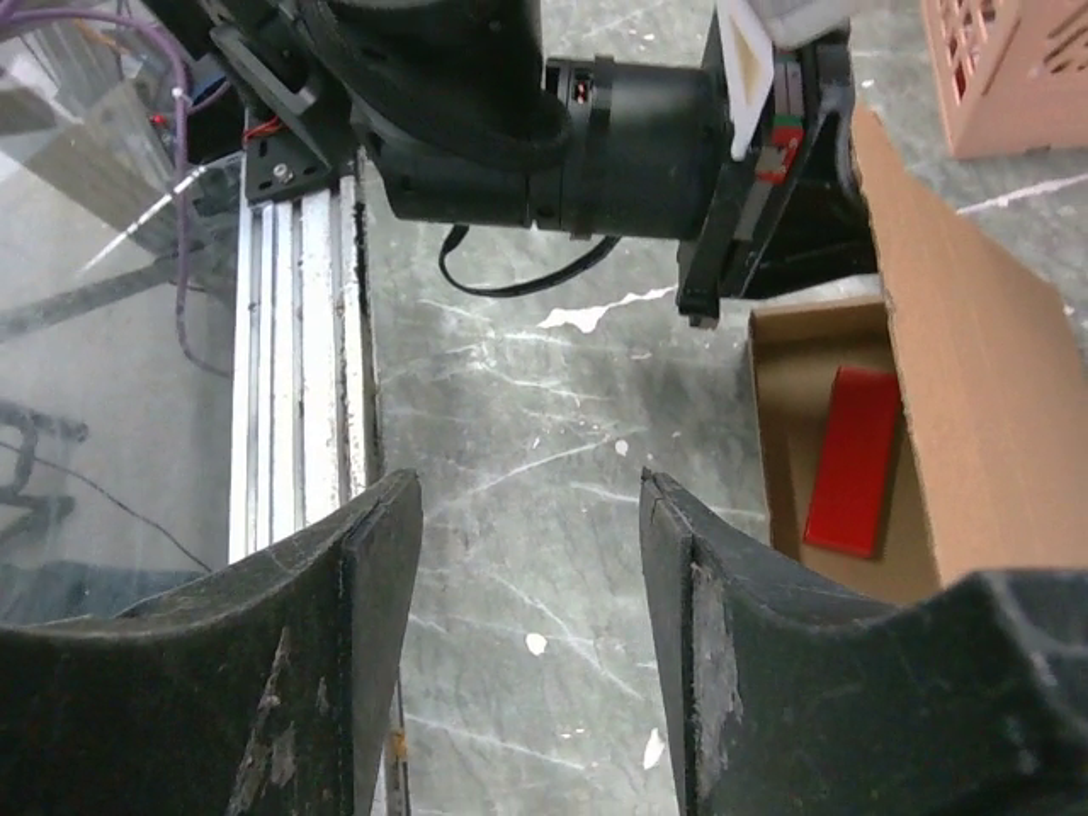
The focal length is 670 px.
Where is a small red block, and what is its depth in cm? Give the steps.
Pixel: (867, 403)
Edges: (838, 551), (871, 370)
Size in the image = √((871 − 838)² + (551 − 370)²) = 184 px
Real size ≈ 8.8 cm
Distance from the camera = focal length × real size ÷ size in the image = 670 × 8.8 ÷ 184 = 32.0 cm
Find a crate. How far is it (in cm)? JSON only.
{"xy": [1010, 58], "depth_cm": 30.0}
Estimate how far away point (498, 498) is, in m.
0.356
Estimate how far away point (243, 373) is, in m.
0.426
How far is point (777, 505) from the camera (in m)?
0.321
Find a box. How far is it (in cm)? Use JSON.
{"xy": [988, 485], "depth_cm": 18.0}
